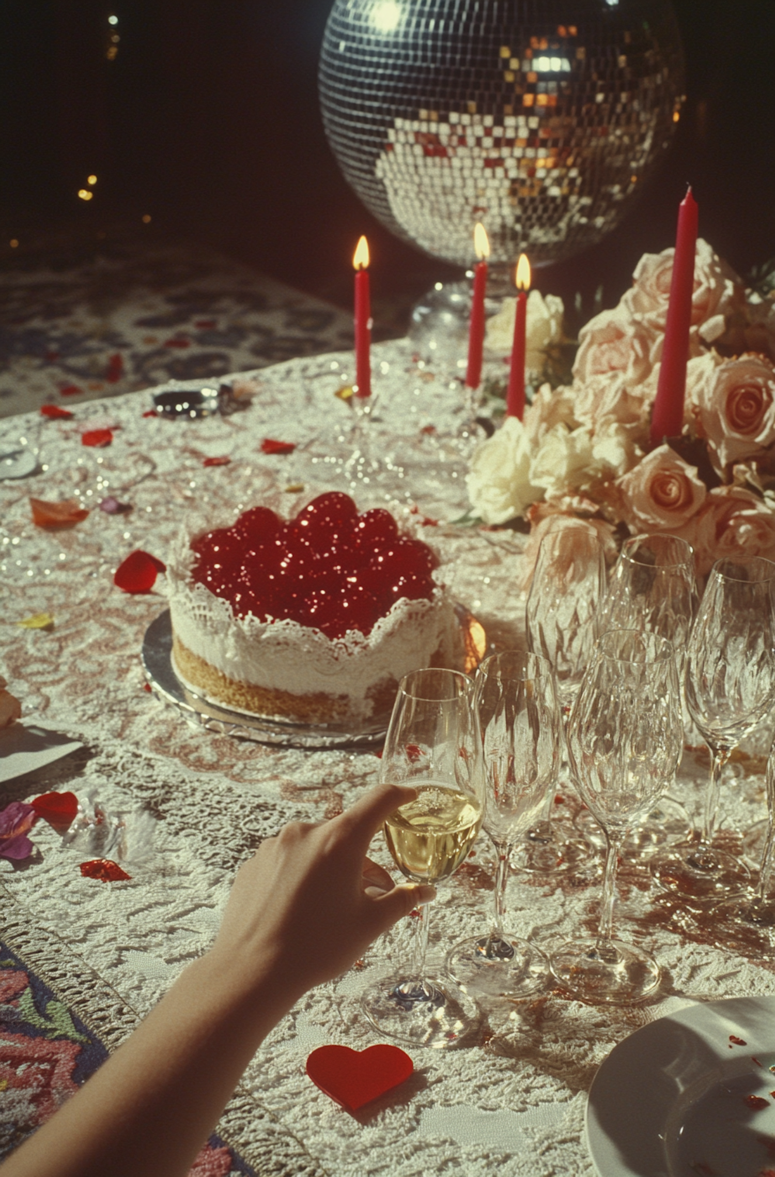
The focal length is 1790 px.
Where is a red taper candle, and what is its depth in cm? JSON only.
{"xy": [678, 330], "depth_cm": 124.8}
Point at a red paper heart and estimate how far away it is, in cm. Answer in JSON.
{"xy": [358, 1072], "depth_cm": 91.6}
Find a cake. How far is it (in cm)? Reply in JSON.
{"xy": [308, 612], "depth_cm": 117.7}
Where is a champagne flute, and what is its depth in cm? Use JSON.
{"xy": [621, 792], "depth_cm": 97.1}
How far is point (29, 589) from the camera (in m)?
1.383
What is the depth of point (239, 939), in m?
0.873
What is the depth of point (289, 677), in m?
1.170
